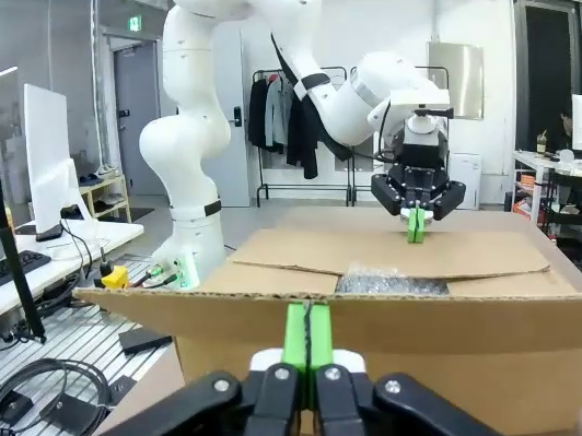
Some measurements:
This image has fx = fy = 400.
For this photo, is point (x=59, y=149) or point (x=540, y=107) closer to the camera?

point (x=59, y=149)

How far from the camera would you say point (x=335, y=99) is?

0.63 metres

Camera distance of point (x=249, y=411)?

0.10 metres

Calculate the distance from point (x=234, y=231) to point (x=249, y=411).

3.39 metres

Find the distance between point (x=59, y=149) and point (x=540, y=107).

4.39 metres

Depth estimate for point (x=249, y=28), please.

3.80 metres

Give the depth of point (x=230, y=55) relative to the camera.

3.76 metres

